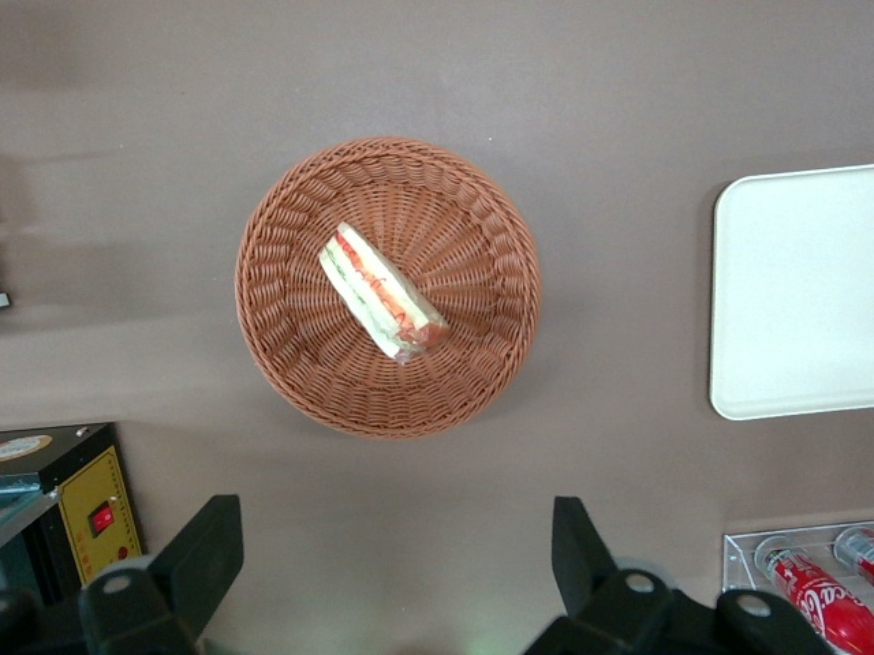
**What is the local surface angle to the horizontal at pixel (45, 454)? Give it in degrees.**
89 degrees

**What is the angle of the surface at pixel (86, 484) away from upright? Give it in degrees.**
1 degree

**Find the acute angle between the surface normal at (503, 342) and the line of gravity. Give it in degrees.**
60 degrees

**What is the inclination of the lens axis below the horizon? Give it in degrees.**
77 degrees

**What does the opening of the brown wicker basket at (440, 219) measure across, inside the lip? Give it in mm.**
275 millimetres

